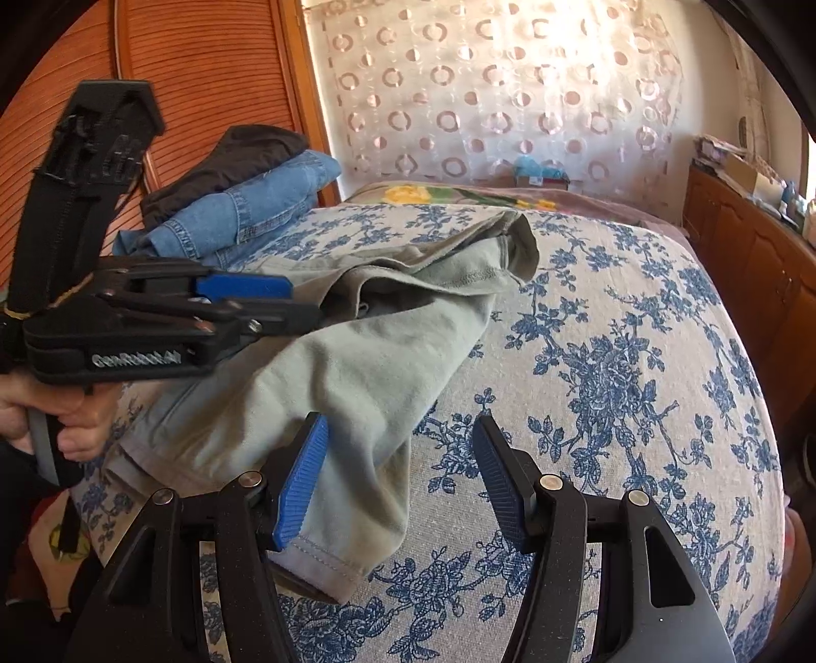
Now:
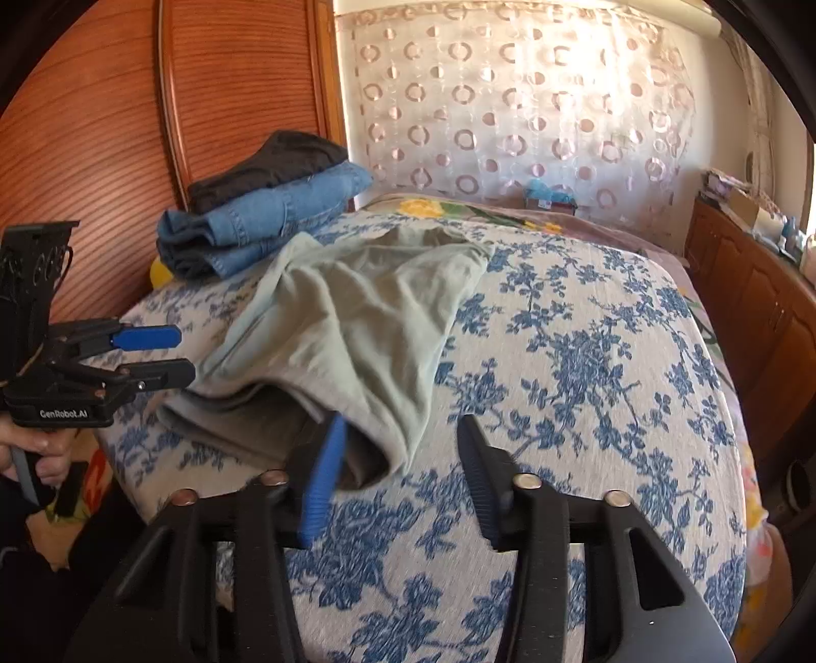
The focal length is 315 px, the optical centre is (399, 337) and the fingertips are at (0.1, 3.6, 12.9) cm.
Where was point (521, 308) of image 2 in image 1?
[524, 311]
